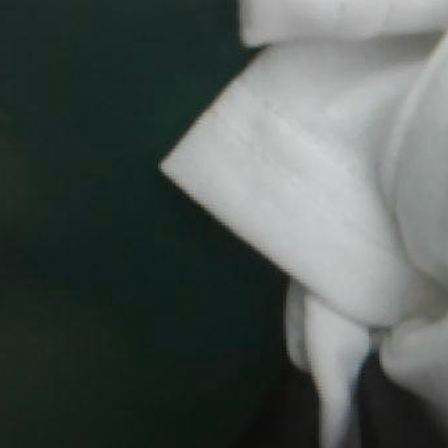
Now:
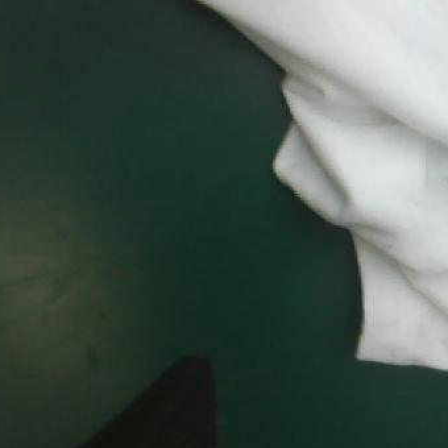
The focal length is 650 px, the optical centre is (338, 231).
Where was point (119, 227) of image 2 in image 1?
out of view
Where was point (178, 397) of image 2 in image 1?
on the gripper
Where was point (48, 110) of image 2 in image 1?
out of view
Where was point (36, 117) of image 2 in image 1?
out of view
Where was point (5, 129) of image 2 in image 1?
out of view
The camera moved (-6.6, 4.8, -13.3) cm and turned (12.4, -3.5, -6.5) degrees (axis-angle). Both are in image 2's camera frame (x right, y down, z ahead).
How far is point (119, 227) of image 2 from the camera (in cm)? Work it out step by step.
In image 1: out of view, so can't triangulate
Estimated depth ≈ 23.7 cm
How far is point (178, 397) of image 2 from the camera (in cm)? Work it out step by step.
In image 1: it moves with the camera, so can't triangulate
Estimated depth ≈ 9.8 cm
